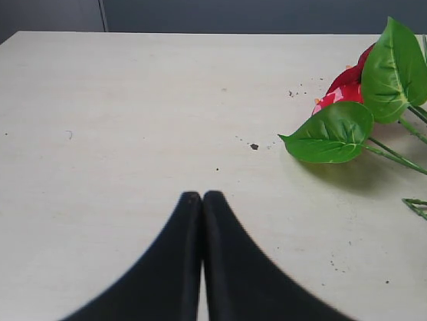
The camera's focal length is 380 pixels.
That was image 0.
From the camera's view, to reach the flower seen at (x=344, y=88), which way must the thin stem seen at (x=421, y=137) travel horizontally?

Left

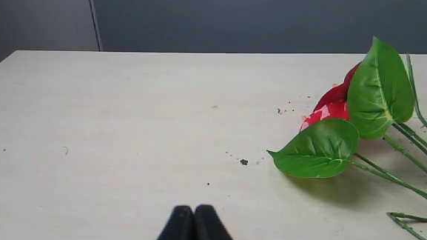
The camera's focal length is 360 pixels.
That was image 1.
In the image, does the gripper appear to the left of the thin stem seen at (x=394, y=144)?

Yes

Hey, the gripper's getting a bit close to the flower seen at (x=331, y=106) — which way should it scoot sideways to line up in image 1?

Right

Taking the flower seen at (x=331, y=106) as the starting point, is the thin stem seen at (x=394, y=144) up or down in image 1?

Down

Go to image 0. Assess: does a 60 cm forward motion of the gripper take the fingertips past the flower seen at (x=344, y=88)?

Yes

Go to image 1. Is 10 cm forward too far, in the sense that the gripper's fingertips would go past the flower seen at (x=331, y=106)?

No

